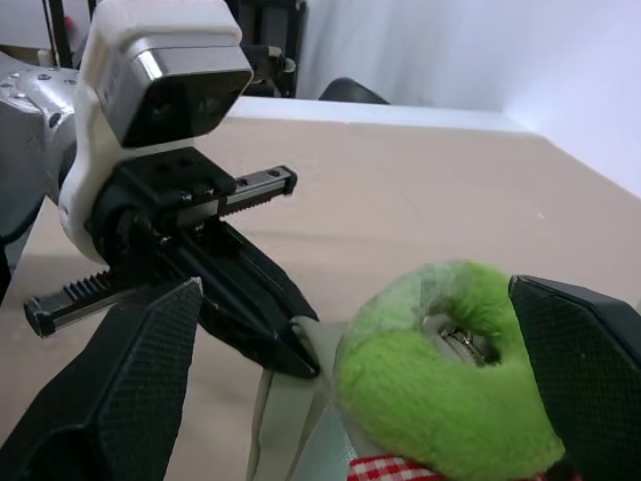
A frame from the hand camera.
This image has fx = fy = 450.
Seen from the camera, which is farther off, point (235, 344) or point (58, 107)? point (58, 107)
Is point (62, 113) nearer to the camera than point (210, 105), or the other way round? point (210, 105)
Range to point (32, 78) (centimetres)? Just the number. 20.6
